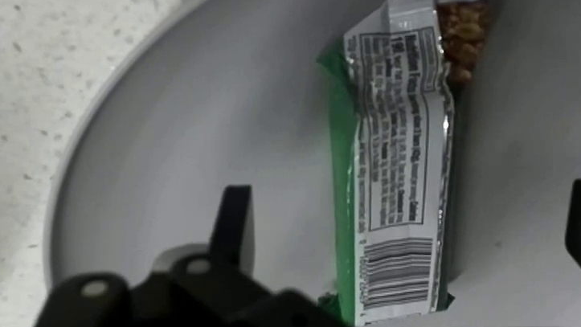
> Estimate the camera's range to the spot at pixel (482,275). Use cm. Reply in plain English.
From the lens, the spot at pixel (482,275) is about 25.6 centimetres away.
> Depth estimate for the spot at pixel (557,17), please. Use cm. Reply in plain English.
Looking through the camera, the spot at pixel (557,17) is about 19.2 centimetres away.
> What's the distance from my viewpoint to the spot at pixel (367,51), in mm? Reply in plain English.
The camera is separated from the spot at pixel (367,51) by 181 millimetres.
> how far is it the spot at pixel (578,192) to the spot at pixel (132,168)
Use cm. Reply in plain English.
Straight-line distance, the spot at pixel (578,192) to the spot at pixel (132,168): 13.8 centimetres.
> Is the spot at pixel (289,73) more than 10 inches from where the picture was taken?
no
